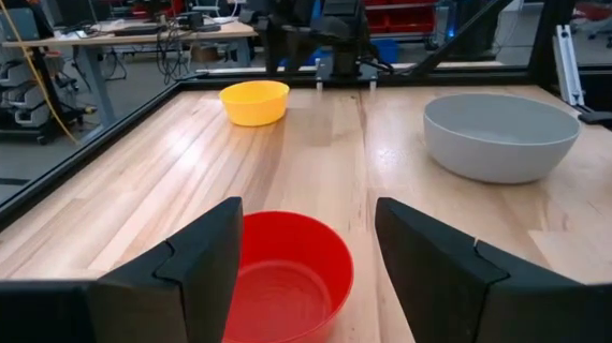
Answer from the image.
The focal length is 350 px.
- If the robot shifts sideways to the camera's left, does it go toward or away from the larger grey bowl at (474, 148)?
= away from
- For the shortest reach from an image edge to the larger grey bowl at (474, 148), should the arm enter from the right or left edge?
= right
